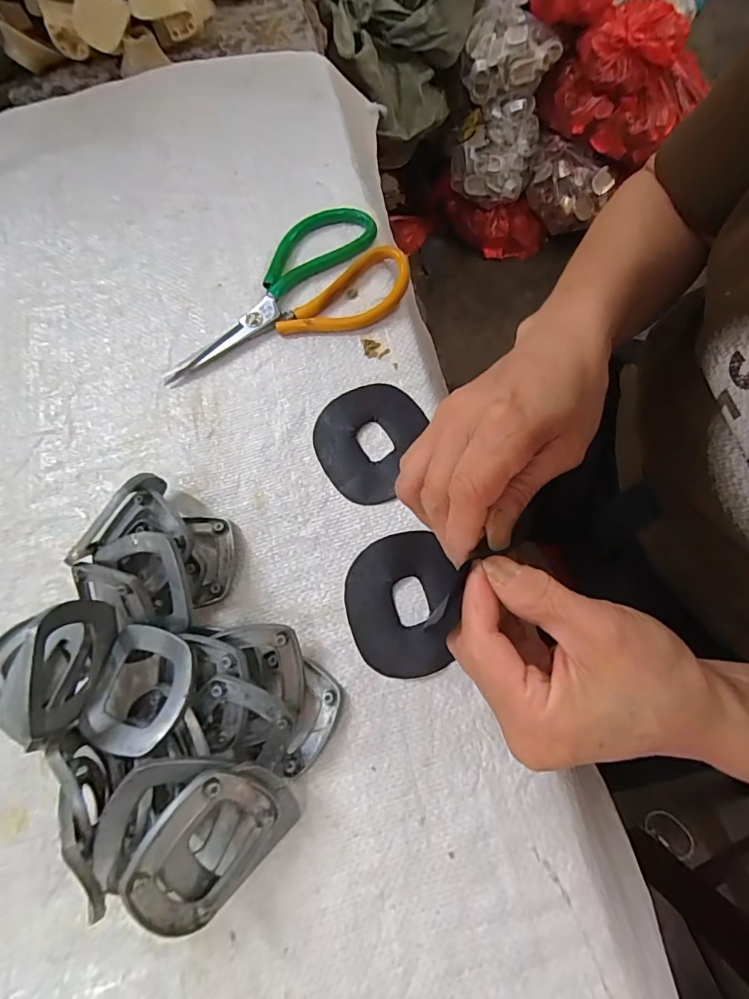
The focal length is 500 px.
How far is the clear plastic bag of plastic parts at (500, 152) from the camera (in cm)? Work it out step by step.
Endpoints: (503, 99), (502, 205)
True span ≈ 23.6 cm
Span in the image = √((503 − 502)² + (205 − 99)²) = 106 px
Depth = focal length × true span ÷ span in the image = 500 × 23.6 ÷ 106 = 111.3 cm
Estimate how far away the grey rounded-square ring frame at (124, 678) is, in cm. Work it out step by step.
Endpoints: (170, 632), (113, 756)
True span ≈ 7.2 cm
Span in the image = √((170 − 113)² + (756 − 632)²) = 136 px
Depth = focal length × true span ÷ span in the image = 500 × 7.2 ÷ 136 = 26.5 cm
